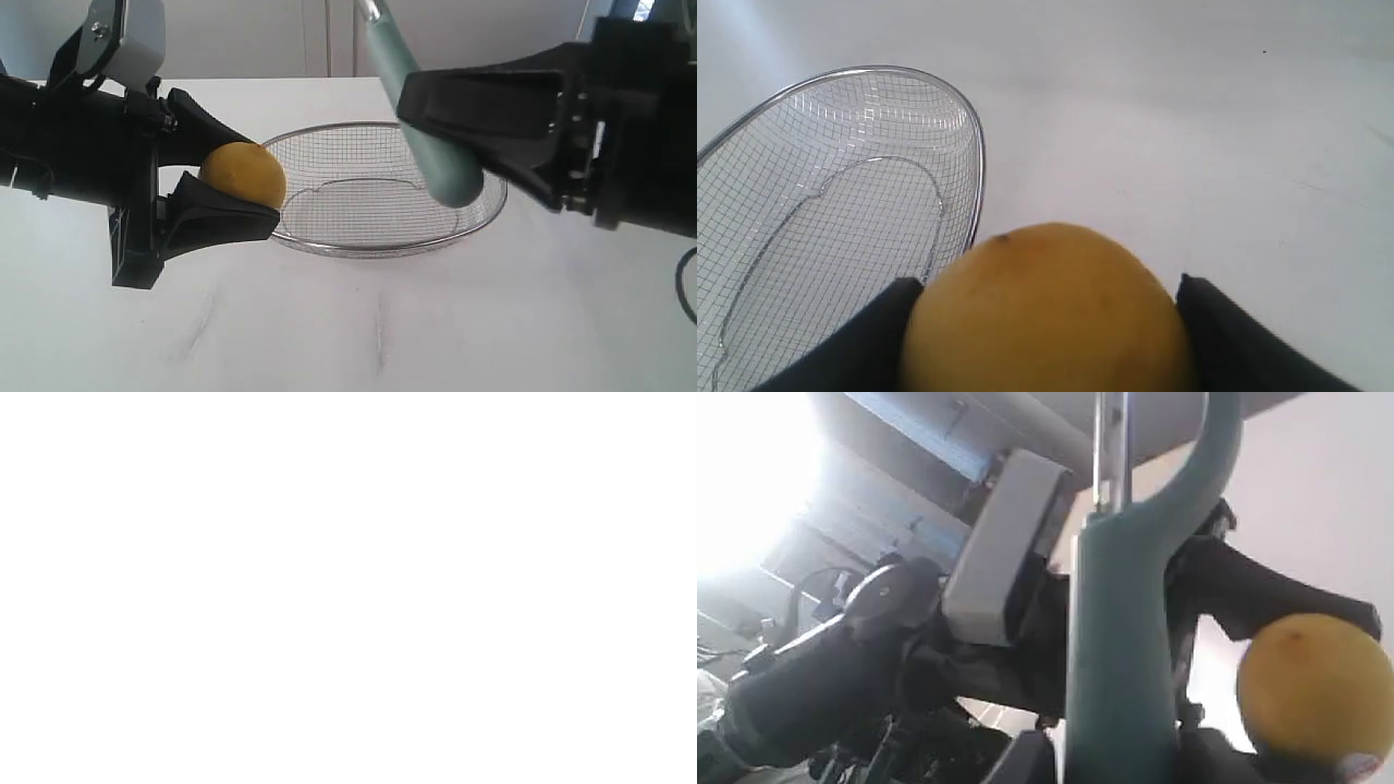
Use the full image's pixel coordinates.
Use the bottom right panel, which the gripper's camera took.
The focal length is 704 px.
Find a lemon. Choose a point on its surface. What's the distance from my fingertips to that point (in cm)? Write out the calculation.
Where the fingertips would meet: pixel (1103, 783), depth ≈ 12.0 cm
Lemon: pixel (1320, 689), depth ≈ 23.5 cm
Ahead = object depth − fingertip depth = 23.5 − 12.0 = 11.5 cm
Right of the fingertips ≈ 7.1 cm
Down from the fingertips ≈ -0.1 cm
Straight-line distance = √(ahead² + right² + down²) = √(11.5² + 7.1² + (-0.1)²) = 13.5 cm
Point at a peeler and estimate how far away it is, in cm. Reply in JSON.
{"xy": [1124, 714], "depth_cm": 10.5}
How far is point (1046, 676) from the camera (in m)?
0.302
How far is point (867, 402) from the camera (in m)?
2.622
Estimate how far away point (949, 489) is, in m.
2.812
